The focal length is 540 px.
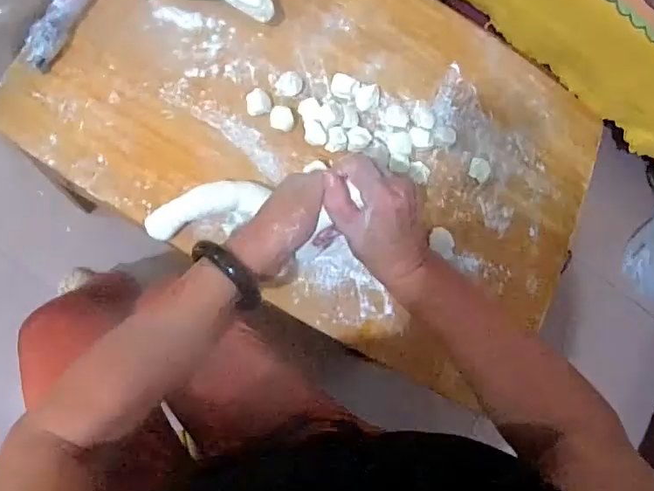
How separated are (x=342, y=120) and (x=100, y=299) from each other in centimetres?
32.8

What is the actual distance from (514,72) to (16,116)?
61.2 centimetres

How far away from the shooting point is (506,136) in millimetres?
653

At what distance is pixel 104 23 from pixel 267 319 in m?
0.38

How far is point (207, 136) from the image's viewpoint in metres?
0.56

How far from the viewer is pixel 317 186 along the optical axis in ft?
1.48

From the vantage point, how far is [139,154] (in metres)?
0.54

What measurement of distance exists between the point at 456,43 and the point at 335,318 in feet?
1.23

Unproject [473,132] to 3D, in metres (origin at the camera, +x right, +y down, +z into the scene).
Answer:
(0.182, -0.134, 0.637)

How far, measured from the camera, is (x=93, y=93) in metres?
0.54

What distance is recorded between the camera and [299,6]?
600 millimetres

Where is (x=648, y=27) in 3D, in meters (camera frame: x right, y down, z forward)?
(0.634, -0.383, 0.841)

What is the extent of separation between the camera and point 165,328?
0.39m

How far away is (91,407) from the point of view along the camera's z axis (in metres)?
0.34

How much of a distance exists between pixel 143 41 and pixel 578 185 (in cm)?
57.8

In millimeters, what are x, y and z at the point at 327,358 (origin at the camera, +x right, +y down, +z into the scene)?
(2, 111, 528)

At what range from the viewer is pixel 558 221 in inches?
25.66
